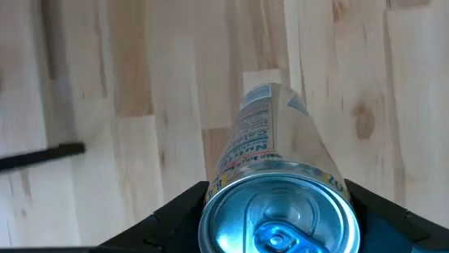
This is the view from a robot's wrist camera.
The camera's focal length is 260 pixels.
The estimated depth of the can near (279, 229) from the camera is 74 millimeters.
